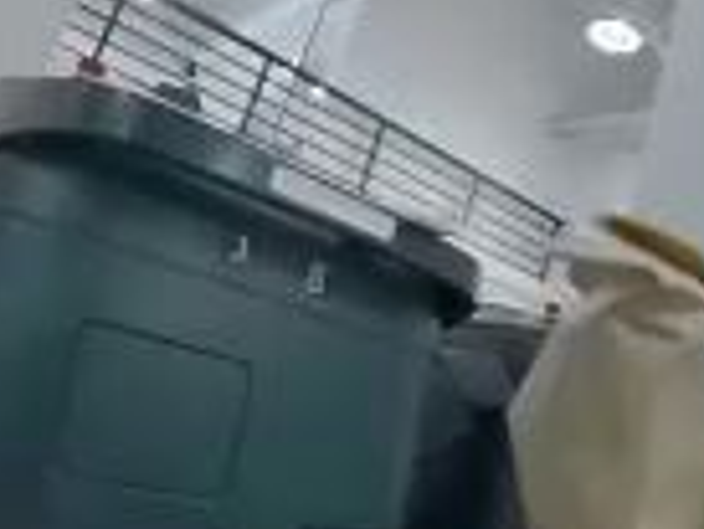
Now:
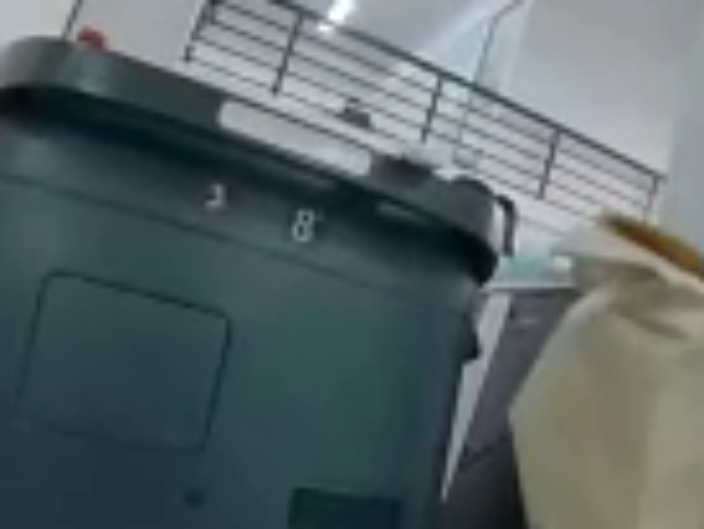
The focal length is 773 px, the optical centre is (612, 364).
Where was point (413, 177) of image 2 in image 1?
[416, 236]
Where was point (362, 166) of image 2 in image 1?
[379, 228]
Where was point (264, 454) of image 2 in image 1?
[276, 495]
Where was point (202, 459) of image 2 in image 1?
[221, 502]
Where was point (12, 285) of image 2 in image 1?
[36, 329]
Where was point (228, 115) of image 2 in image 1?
[258, 170]
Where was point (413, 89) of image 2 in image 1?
[235, 68]
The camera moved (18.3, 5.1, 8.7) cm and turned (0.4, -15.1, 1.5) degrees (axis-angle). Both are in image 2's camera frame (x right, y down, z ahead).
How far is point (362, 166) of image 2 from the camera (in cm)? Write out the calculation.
In image 1: (379, 228)
Lens distortion: too large to triangulate
Estimated depth ≈ 61.5 cm
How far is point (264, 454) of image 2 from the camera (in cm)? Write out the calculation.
In image 1: (276, 495)
Lens distortion: too large to triangulate
Estimated depth ≈ 63.7 cm
